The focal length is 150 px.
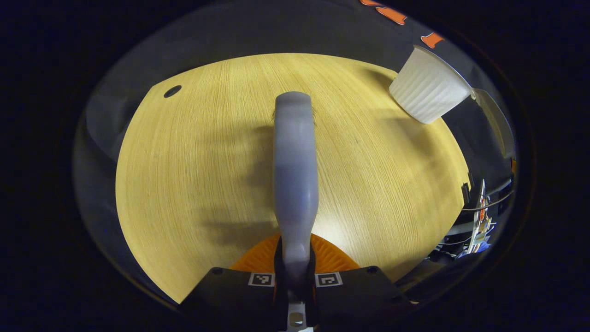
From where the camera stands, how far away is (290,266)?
0.080 meters

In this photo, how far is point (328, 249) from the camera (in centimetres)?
9.5

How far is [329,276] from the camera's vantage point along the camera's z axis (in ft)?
0.200

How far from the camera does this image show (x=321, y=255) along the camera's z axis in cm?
8.8

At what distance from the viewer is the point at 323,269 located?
0.071 m

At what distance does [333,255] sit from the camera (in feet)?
0.282

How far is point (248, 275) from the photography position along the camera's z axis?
0.192 ft
